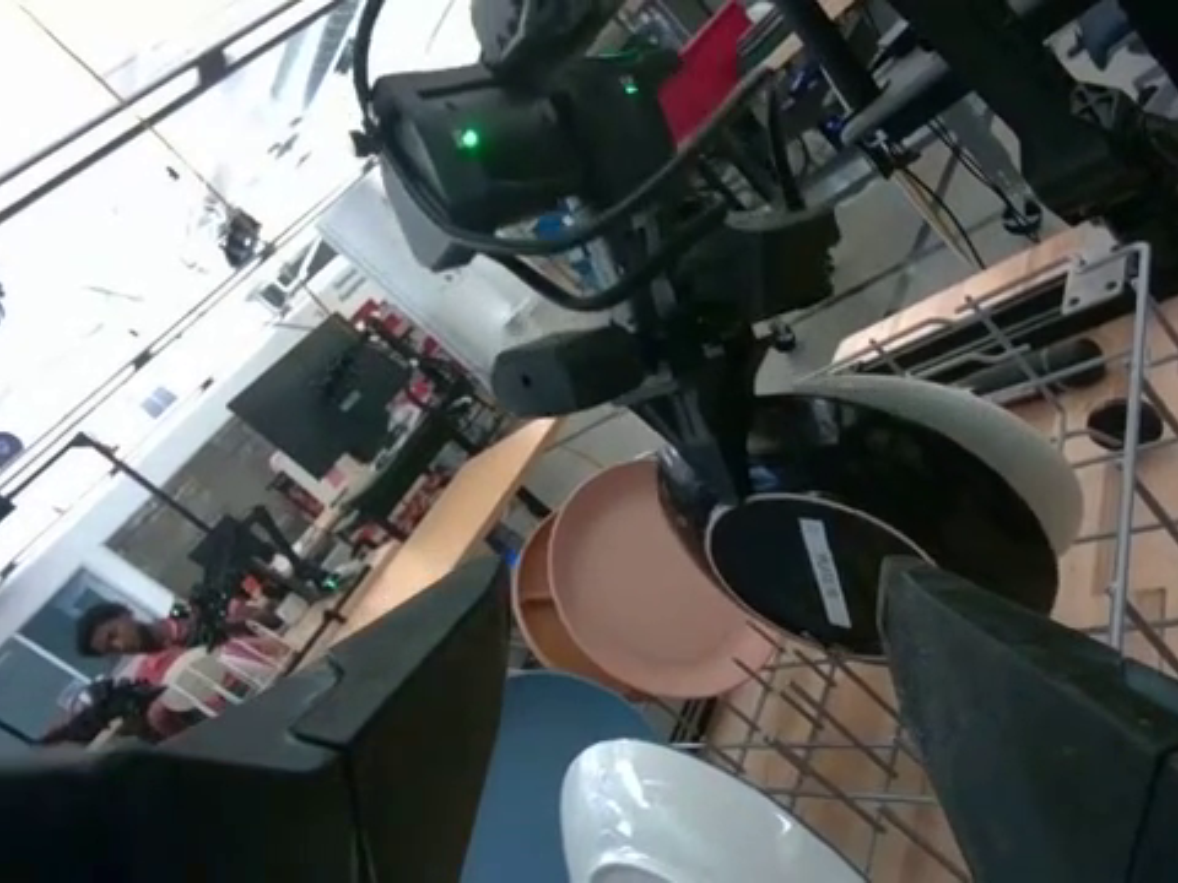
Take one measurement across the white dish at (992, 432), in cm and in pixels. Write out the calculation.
True size ≈ 12.9 cm
Edges: (860, 375), (1081, 512)
Size in the image = √((1081 - 860)² + (512 - 375)²) = 260 px
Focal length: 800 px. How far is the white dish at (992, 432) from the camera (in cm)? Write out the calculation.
Depth = focal length · true size / size in the image = 800 · 12.9 / 260 = 39.7 cm
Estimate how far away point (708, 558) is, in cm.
44.6
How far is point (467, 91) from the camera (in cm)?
32.7
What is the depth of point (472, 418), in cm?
320.0
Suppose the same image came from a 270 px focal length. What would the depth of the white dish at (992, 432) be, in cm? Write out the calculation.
Depth = focal length · true size / size in the image = 270 · 12.9 / 260 = 13.4 cm
